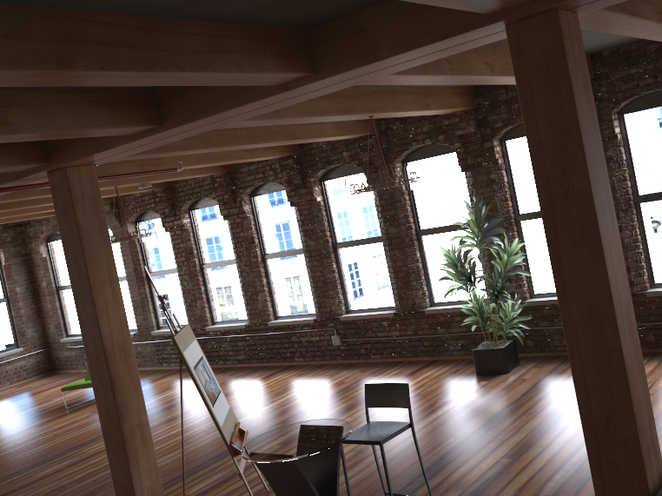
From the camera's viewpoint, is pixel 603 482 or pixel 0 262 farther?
pixel 0 262

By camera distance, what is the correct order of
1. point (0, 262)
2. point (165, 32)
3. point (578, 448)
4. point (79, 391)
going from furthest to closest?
point (0, 262)
point (79, 391)
point (578, 448)
point (165, 32)

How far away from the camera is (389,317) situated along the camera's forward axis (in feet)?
35.1

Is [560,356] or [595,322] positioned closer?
[595,322]

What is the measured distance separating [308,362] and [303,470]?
278 inches

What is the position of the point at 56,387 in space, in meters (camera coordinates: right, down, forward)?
(-5.03, 2.55, 14.37)

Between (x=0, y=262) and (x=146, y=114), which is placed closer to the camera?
(x=146, y=114)

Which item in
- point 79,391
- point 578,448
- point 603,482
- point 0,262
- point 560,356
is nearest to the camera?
point 603,482

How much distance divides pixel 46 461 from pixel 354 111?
5613mm

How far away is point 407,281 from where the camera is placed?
1040 cm

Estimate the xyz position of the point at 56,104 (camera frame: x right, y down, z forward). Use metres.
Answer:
(-1.73, -0.91, 4.89)

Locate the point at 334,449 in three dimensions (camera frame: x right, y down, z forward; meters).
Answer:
(0.02, 1.30, 5.02)

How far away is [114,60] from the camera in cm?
348

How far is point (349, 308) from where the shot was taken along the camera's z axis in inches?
446

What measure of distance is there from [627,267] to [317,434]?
504 centimetres

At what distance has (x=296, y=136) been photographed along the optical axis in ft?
29.1

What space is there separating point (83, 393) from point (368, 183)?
26.2 feet

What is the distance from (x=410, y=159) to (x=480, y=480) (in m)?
5.17

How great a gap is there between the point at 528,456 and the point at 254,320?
22.0 ft

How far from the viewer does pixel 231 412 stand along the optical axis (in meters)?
6.71

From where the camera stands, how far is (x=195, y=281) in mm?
13127

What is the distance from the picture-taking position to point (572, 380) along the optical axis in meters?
8.10

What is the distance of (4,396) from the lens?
14593 mm
